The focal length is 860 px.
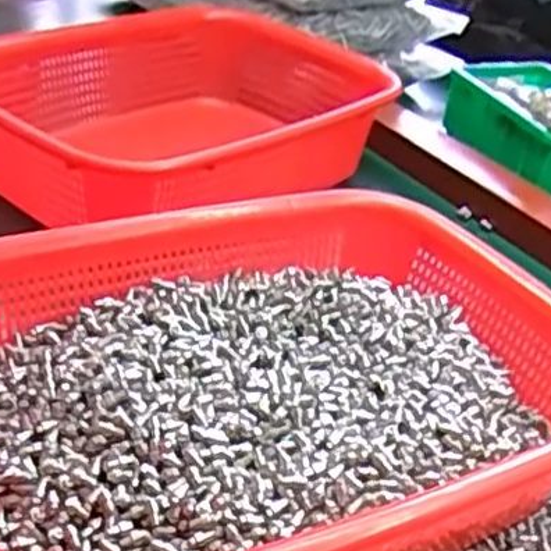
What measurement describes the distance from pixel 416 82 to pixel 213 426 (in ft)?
1.934

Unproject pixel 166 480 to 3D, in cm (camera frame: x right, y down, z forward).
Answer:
(-4.1, 7.7, 31.4)

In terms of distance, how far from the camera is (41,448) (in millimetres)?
326

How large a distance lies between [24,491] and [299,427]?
0.112 meters

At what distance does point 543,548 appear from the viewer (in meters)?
0.362

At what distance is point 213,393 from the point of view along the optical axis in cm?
35.5

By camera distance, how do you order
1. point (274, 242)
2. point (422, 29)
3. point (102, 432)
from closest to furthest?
1. point (102, 432)
2. point (274, 242)
3. point (422, 29)

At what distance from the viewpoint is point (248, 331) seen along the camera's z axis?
410mm

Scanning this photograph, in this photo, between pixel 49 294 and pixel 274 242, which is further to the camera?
pixel 274 242

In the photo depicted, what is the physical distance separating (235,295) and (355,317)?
6.0 cm

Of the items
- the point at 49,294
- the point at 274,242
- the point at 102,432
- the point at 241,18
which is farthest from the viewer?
the point at 241,18

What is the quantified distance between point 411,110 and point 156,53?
0.860ft

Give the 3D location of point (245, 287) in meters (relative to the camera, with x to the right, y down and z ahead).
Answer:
(-0.015, 0.007, 0.432)

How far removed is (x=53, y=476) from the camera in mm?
312

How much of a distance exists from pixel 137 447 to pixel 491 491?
0.131m

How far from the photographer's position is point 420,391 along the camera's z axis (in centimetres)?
38.2

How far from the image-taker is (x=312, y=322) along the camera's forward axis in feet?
1.417

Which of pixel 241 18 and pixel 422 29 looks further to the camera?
pixel 422 29

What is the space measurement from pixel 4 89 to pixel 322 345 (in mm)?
338

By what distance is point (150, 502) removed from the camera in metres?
0.306

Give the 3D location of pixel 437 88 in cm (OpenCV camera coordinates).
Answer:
(15.5, -17.7, 87.7)

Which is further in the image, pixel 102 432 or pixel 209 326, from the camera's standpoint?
pixel 209 326

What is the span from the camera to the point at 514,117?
0.700 metres
